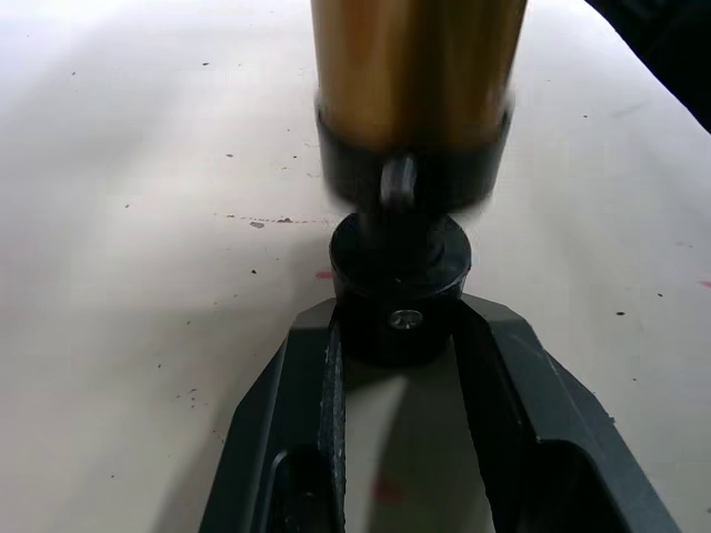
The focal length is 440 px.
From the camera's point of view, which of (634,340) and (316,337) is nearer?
(316,337)

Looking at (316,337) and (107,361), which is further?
(107,361)

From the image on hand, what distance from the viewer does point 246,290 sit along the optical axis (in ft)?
0.373

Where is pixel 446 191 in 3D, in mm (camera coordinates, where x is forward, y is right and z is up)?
(65, 14, 11)

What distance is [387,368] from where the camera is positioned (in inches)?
3.84

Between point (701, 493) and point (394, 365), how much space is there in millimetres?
62

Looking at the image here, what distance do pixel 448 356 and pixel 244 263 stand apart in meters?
0.059

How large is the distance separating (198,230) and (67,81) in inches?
5.17

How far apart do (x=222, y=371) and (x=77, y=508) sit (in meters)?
0.035

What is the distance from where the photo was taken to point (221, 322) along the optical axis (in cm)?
10.7

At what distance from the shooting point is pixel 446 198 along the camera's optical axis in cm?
6.6

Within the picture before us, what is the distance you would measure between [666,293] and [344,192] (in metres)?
0.097

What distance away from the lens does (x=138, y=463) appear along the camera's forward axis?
0.084 meters

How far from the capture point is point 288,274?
0.117m

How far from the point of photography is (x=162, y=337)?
10.4 cm

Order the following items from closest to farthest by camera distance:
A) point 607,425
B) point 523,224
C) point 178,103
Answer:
point 607,425, point 523,224, point 178,103

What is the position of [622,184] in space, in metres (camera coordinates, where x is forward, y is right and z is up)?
(0.146, 0.091, 0.027)

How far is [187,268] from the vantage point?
11.9 centimetres

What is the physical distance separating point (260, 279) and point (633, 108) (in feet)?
0.568

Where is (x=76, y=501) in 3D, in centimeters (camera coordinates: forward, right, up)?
(8.0, -5.2, -4.4)

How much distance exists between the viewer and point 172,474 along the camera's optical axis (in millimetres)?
83

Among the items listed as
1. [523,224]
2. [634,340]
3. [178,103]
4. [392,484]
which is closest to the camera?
[392,484]
